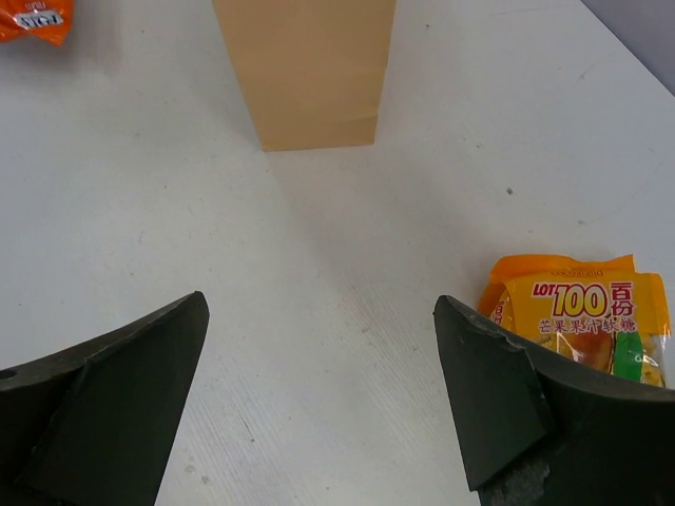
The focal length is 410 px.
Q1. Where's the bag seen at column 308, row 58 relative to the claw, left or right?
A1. Left

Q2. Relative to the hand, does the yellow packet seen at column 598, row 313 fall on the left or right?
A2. Right

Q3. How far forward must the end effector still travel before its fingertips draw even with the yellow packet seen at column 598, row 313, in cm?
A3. Roughly 8.5 cm

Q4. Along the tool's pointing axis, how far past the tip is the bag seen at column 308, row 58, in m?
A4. Roughly 0.215 m

